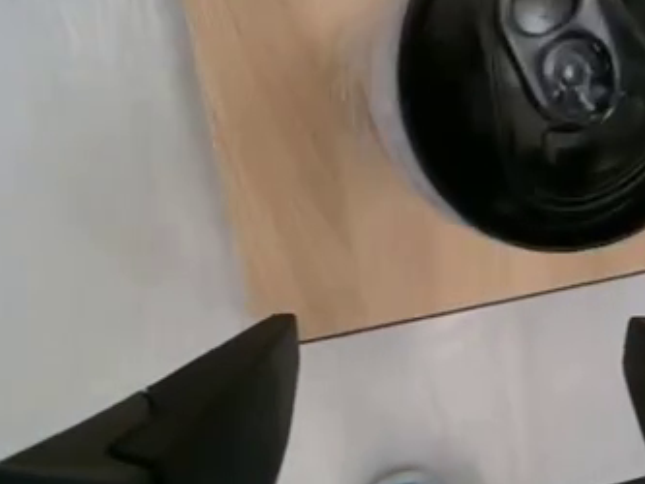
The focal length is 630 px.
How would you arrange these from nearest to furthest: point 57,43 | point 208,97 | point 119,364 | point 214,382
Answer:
point 214,382 < point 208,97 < point 57,43 < point 119,364

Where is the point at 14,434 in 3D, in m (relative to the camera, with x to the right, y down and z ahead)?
(-0.139, 0.089, 0.309)

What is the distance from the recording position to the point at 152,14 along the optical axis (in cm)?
27.3

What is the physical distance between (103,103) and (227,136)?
7.2 cm

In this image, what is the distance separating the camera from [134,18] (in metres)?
0.273

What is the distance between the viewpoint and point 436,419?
1.068ft

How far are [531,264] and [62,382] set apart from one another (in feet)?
0.720

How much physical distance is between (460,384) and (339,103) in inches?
6.51

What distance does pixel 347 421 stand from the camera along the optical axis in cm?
32.2

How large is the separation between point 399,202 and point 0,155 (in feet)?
0.554

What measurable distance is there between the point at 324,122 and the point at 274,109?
0.019 meters

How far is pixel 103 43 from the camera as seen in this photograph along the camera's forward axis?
274mm

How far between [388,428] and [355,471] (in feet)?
0.094

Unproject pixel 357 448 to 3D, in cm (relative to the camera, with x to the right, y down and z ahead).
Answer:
(1.9, 10.7, 32.6)

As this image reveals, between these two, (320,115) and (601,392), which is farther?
(601,392)

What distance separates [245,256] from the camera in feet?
0.832

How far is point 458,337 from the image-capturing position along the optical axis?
316mm

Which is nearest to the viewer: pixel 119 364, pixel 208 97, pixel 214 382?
pixel 214 382

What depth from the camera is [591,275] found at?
10.54 inches

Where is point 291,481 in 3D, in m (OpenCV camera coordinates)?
(-0.015, 0.123, 0.327)

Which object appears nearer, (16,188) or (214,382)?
(214,382)

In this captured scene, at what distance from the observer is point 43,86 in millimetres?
276

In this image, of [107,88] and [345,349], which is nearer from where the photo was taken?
[107,88]
